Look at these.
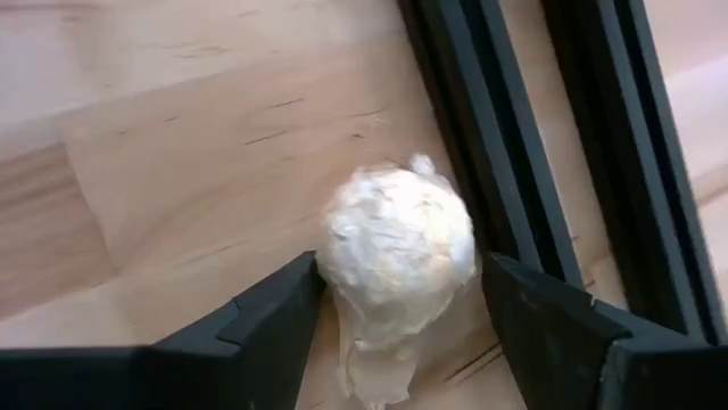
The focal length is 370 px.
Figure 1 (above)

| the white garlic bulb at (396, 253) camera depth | 3 inches |
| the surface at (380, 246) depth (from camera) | 3 inches |
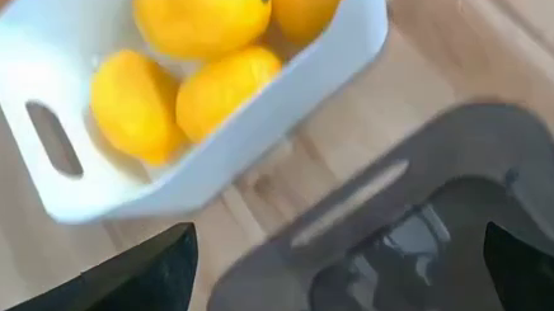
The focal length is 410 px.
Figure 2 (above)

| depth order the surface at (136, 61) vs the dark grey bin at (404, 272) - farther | the surface at (136, 61) |
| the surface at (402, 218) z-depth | 8 inches |
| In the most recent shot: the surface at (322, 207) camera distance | 6 inches |
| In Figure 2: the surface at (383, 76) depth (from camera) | 9 inches |
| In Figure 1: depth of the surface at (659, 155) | 5 inches |
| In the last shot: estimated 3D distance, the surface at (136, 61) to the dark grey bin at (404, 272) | 7 inches |
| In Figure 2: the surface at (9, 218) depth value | 13 inches |
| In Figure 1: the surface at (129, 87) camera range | 4 inches |
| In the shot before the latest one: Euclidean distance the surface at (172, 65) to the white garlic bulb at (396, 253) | 3 inches |
